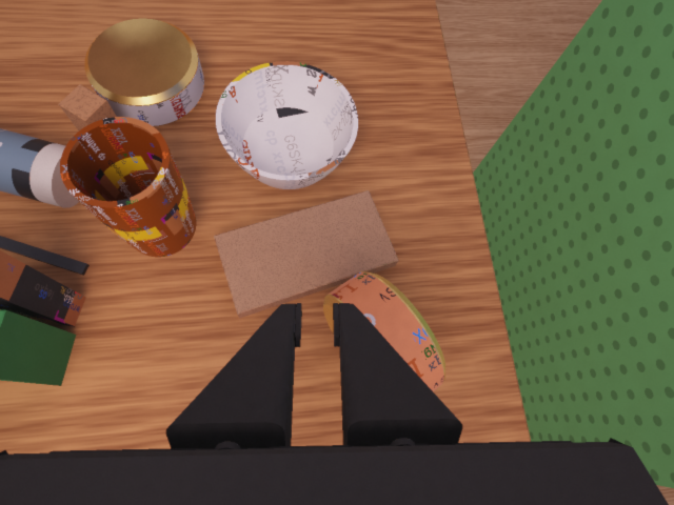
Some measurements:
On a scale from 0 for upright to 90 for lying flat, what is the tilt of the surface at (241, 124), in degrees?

23

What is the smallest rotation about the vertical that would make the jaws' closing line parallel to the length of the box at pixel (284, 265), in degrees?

19

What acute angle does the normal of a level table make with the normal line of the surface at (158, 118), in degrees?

90

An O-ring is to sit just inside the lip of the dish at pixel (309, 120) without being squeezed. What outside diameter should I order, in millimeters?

98

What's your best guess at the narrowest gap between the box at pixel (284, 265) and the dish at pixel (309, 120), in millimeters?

17

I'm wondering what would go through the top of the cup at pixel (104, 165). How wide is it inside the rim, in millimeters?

51

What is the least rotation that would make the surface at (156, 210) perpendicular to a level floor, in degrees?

1

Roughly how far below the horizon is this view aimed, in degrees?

70

